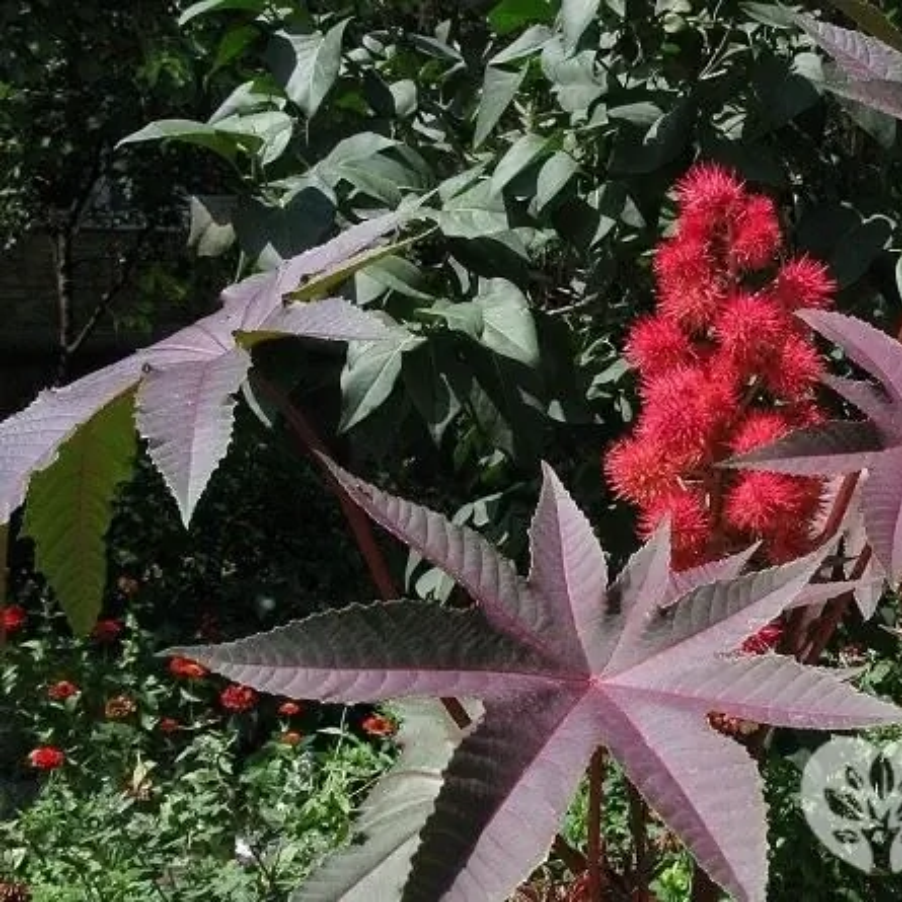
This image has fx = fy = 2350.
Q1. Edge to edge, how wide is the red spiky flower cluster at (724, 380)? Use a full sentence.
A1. To grasp the red spiky flower cluster at (724, 380), the gripper must open about 0.11 metres.

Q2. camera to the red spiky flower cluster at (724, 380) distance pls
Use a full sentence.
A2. Seen from the camera, the red spiky flower cluster at (724, 380) lies at a depth of 1.44 metres.

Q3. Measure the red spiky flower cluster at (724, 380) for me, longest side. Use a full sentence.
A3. The physical length of the red spiky flower cluster at (724, 380) comes to roughly 0.24 metres.

